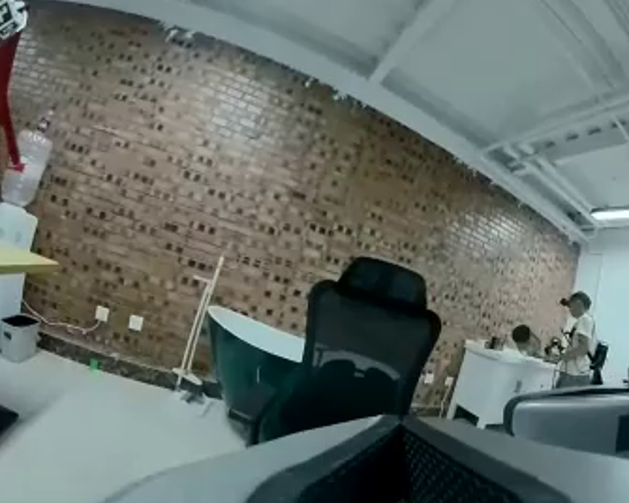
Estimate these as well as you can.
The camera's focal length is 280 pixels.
Work out whether the spot at 415,338 or the spot at 522,92 is the more distant one.
a. the spot at 415,338 b. the spot at 522,92
b.
how far is the spot at 408,151 from the spot at 483,158 in real life
a. 2.7 feet b. 4.0 feet
a.
Find the depth of the spot at 408,151.
a. 16.5 feet b. 10.9 feet c. 24.9 feet d. 7.2 feet
d.
Range to the spot at 293,250?
a. 6.5 feet b. 3.5 feet c. 1.8 feet d. 12.3 feet
a.
From where this photo was taken, how far away is the spot at 483,158?
a. 3.7 feet b. 0.9 feet c. 1.8 feet d. 7.6 feet
d.
Can you estimate how far the spot at 145,342 is from the spot at 522,92?
a. 44.7 feet b. 91.3 feet c. 10.8 feet d. 21.9 feet
c.
